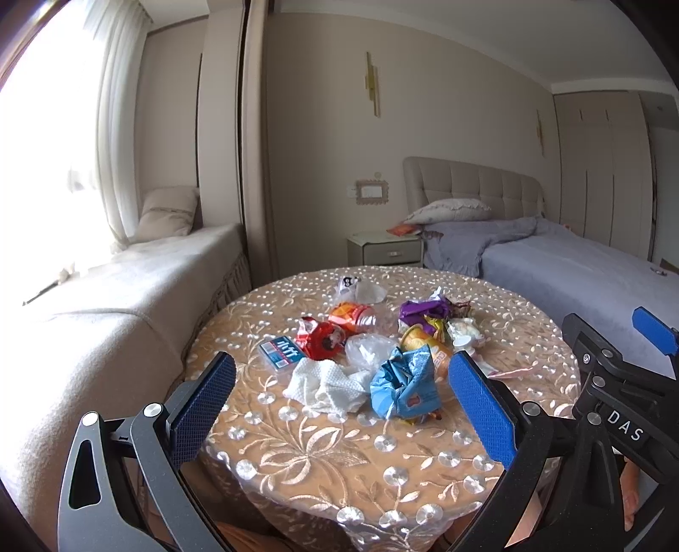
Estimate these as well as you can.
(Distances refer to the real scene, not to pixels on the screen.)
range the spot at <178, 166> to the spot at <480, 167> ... 2.44 meters
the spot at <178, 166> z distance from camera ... 1.23 meters
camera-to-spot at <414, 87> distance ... 1.71 meters
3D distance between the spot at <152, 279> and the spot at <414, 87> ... 2.32 meters
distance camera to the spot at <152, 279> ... 0.46 meters
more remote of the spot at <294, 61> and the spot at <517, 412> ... The spot at <294, 61>
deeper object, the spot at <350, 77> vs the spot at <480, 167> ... The spot at <480, 167>
